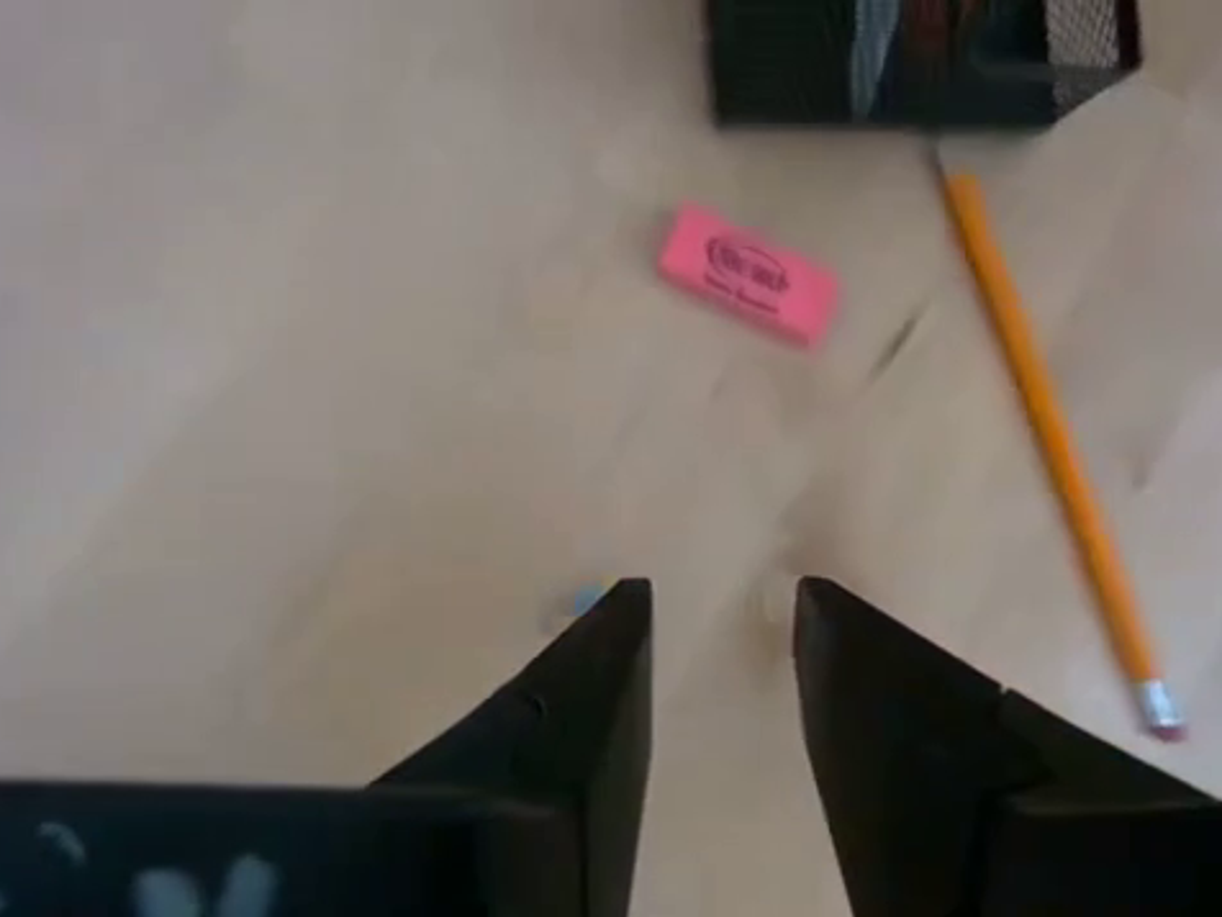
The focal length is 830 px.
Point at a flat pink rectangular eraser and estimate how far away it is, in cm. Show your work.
Position in the image: (750, 273)
Edges: (665, 234), (832, 318)
Apparent span = √((832 - 665)² + (318 - 234)²) = 187 px
Physical span ≈ 5.3 cm
Distance = focal length × physical span / apparent span = 830 × 5.3 / 187 = 23.5 cm
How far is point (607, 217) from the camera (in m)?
0.226
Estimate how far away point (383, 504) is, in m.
0.210
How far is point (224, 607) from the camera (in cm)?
20.1
